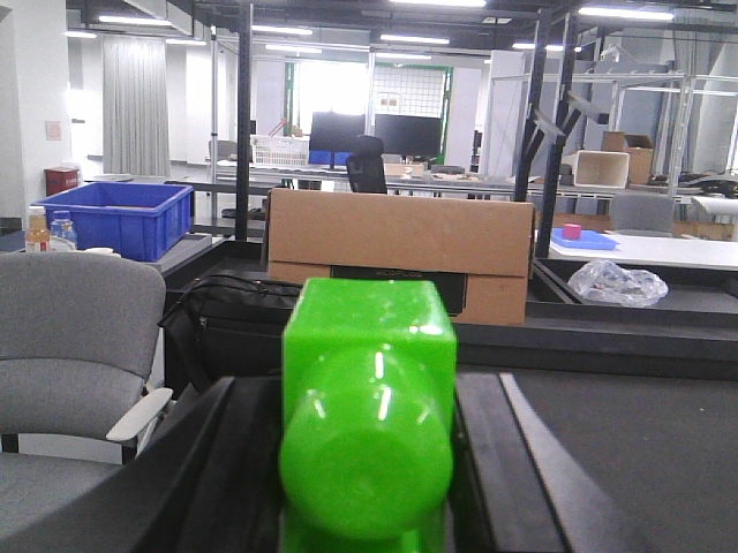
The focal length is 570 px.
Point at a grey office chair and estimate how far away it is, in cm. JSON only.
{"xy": [75, 347], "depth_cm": 123.8}
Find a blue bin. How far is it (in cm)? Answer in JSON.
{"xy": [113, 218], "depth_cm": 152.1}
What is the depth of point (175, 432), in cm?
8.8
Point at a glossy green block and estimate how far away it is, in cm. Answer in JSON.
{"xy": [367, 416], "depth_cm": 8.0}
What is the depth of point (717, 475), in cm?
71.5
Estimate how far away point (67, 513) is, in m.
0.071
